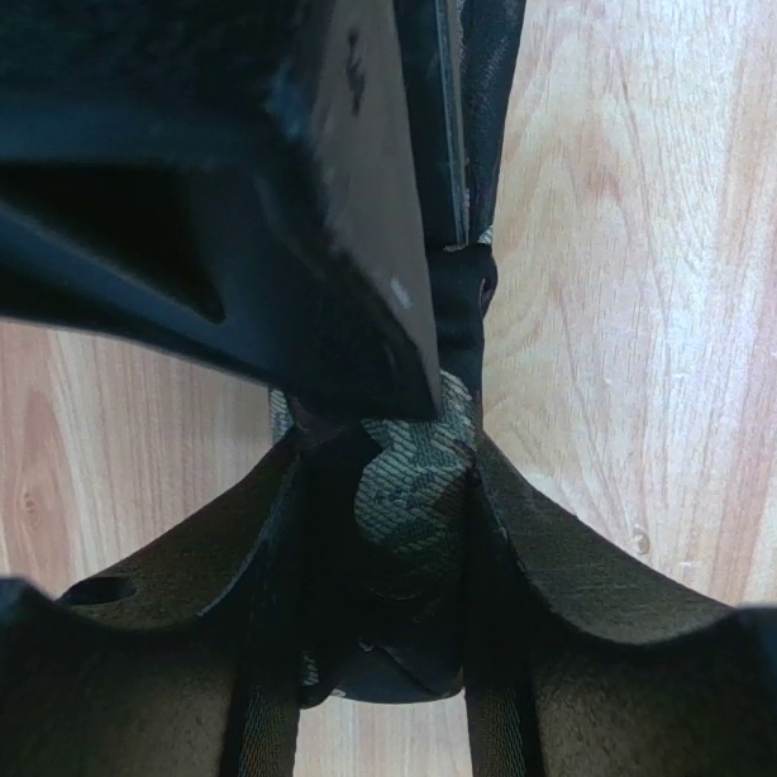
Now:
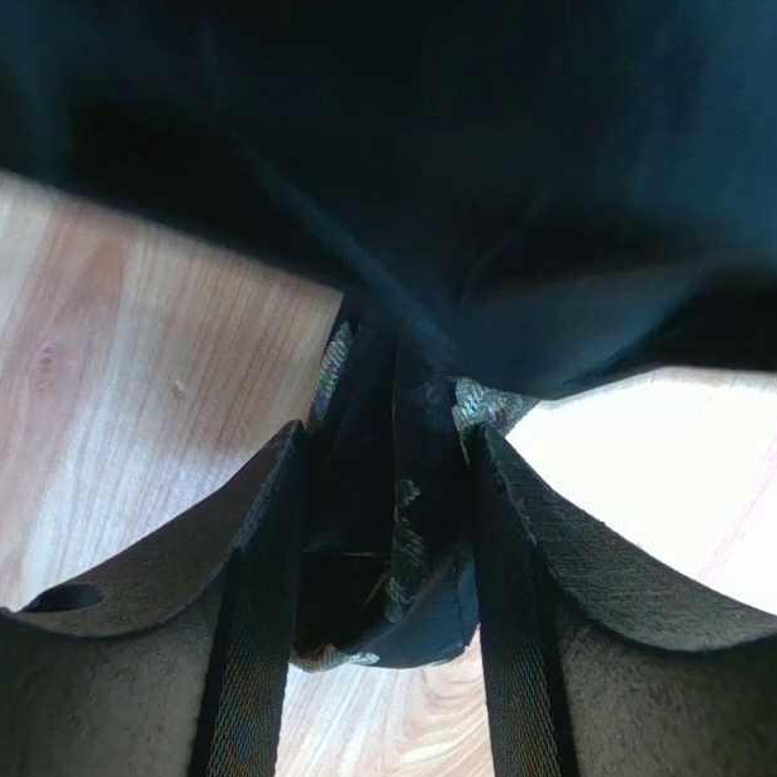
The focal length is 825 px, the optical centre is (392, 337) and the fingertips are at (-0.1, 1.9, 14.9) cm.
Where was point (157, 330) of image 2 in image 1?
[99, 453]
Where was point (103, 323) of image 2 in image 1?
[57, 460]
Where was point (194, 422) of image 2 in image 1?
[160, 522]
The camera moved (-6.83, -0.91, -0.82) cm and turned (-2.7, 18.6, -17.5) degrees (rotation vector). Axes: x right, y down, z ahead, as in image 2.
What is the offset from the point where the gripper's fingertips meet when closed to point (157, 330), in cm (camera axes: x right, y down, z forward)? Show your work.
Same point in image 1: (99, 453)
Lens distortion: small
Without the rotation = (99, 453) rotated by (2.7, -18.6, 17.5) degrees = (-272, 275)
Disparity in x = -272 − 157 = -429 px
Pixels from centre = -272 − 392 = -664 px
Depth = (focal length × move right − pixels from centre × move ahead) / disparity = (825 × (-6.83) − (-664) × (-0.82)) / (-429) = (-5634.75 − 544.48) / (-429) = -6179.23 / (-429) = 14.4 cm
Right of the camera = (x − centre x) × depth / focal length = (157 − 392) × 14.4 / 825 = -4.1 cm
Down from the camera = (y − centre y) × depth / focal length = (330 − 337) × 14.4 / 825 = -0.1 cm
From the fingertips = (right, down, depth) − fingertips = (-4.1, -0.1, 14.4) − (-0.1, 1.9, 14.9) = (-4.0, -2.0, -0.5) cm
Between the fingers? maybe
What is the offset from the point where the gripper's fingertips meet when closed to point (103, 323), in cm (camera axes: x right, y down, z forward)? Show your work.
Same point in image 1: (57, 460)
Lens distortion: small
Without the rotation = (57, 460) rotated by (2.7, -18.6, 17.5) degrees = (-334, 267)
Disparity in x = -334 − 103 = -437 px
Pixels from centre = -334 − 392 = -726 px
Depth = (focal length × move right − pixels from centre × move ahead) / disparity = (825 × (-6.83) − (-726) × (-0.82)) / (-437) = (-5634.75 − 595.32) / (-437) = -6230.07 / (-437) = 14.3 cm
Right of the camera = (x − centre x) × depth / focal length = (103 − 392) × 14.3 / 825 = -5.0 cm
Down from the camera = (y − centre y) × depth / focal length = (323 − 337) × 14.3 / 825 = -0.2 cm
From the fingertips = (right, down, depth) − fingertips = (-5.0, -0.2, 14.3) − (-0.1, 1.9, 14.9) = (-4.9, -2.1, -0.6) cm
Between the fingers? no
